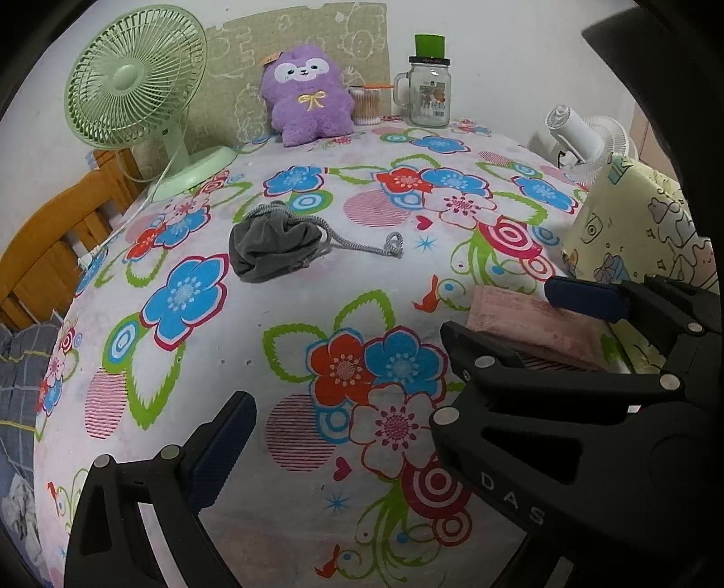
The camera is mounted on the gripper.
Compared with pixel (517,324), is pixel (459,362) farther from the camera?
nope

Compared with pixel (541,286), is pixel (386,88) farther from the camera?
yep

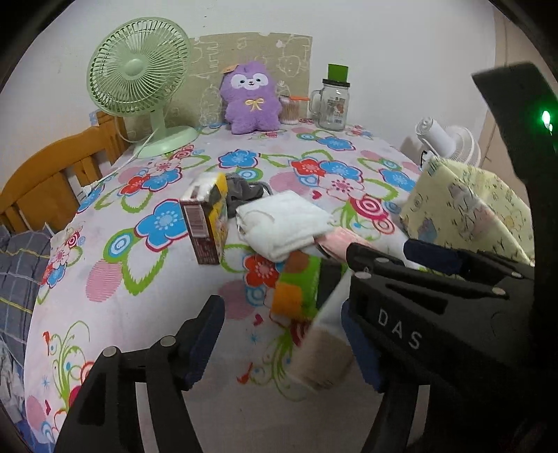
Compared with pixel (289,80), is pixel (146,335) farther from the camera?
nope

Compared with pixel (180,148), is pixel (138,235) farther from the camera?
nope

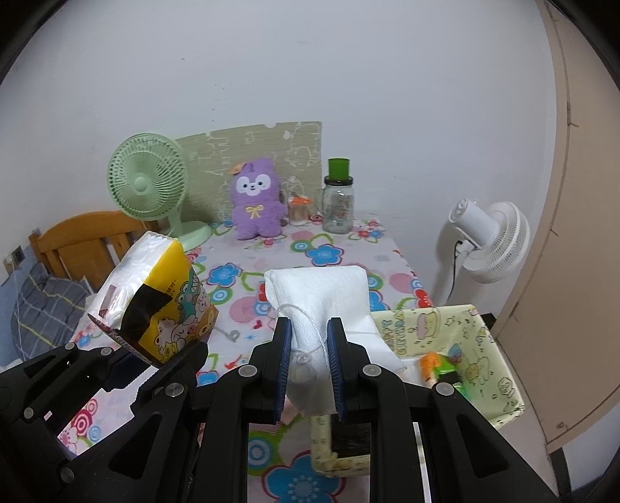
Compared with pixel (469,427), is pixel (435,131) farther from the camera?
yep

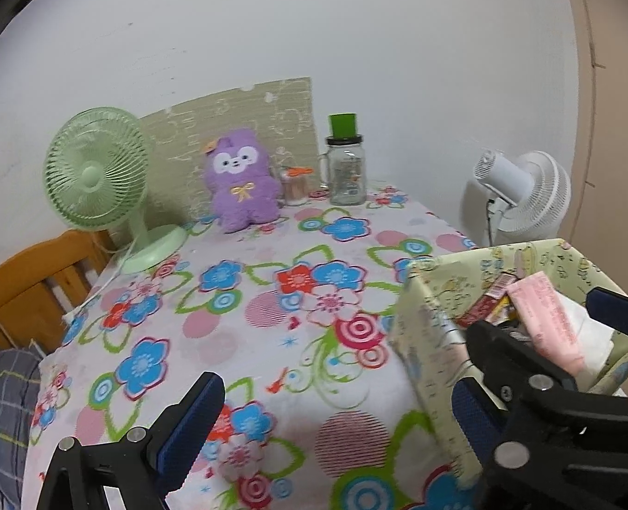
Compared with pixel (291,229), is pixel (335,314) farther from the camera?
nope

